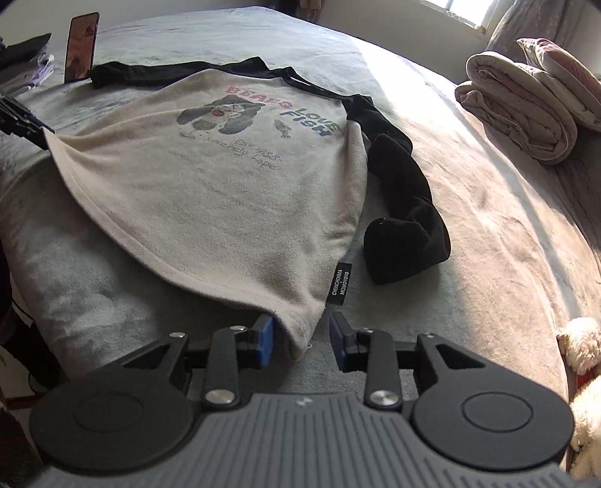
Q: Which lies at the greater depth: the spot at pixel (177, 56) or the spot at pixel (398, 273)?
A: spot at pixel (177, 56)
Q: Range to the spot at pixel (438, 244), in cm? Number only.
A: 24
Q: Looking at this photo, what's the depth of the spot at pixel (467, 157), in cm? Number only.
A: 46
Q: Say the depth of the spot at pixel (397, 435). In cm, please. Number only.
A: 4
Q: From the camera, how far is the spot at pixel (390, 159), in cm? Number only.
A: 30
